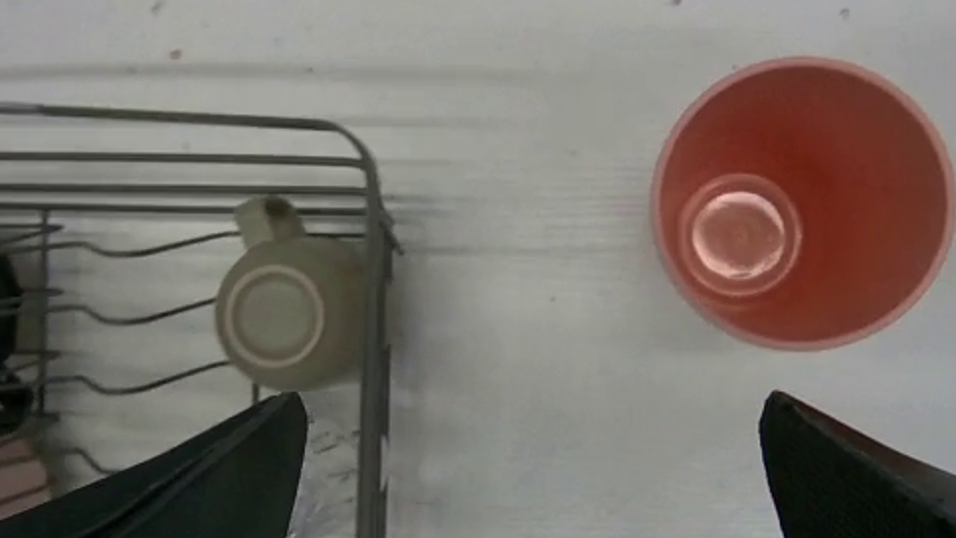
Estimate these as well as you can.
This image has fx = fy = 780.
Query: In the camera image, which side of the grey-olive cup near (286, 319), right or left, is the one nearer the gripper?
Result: Right
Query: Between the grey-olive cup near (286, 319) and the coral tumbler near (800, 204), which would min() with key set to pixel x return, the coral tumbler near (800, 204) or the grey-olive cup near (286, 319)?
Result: The grey-olive cup
